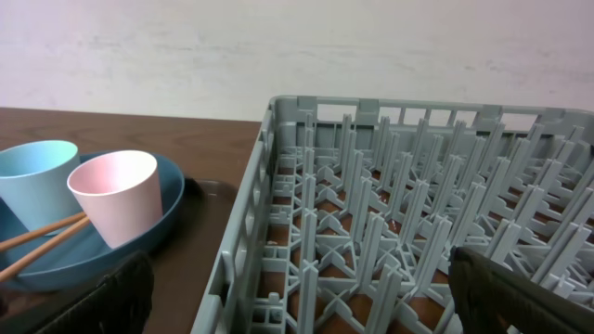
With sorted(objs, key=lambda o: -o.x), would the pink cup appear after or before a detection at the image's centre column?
after
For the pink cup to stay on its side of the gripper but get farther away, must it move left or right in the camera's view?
left
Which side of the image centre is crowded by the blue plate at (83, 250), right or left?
left
